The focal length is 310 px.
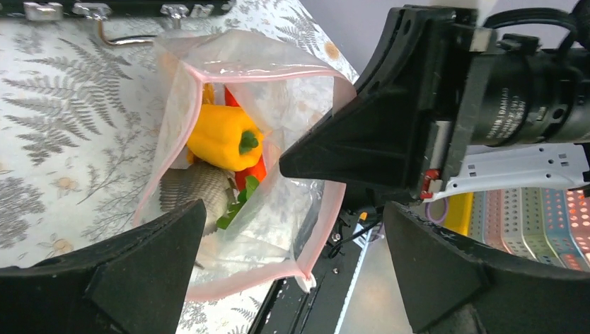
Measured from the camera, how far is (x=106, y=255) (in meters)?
0.079

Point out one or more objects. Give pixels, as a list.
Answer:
- zip-top bag (307, 95)

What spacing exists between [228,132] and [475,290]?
0.270 m

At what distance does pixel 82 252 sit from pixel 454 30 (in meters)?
0.171

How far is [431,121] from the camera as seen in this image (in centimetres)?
15.7

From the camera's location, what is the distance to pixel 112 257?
3.10 inches

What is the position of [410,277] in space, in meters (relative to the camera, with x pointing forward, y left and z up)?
(0.113, -0.044, -0.041)

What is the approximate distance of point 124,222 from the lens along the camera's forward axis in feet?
1.080

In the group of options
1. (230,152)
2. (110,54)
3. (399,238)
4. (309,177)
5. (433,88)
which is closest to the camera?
(399,238)

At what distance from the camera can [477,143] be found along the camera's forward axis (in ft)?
0.575

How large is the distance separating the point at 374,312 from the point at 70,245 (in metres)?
0.457

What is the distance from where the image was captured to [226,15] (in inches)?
19.10

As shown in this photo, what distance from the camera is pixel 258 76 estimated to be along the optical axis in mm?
141

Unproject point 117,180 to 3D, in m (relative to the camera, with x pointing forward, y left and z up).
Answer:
(0.335, 0.196, -0.015)

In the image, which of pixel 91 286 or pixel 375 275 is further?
pixel 375 275

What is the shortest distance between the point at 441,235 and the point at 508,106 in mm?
106

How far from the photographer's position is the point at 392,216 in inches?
5.28

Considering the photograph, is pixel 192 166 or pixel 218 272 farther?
pixel 192 166
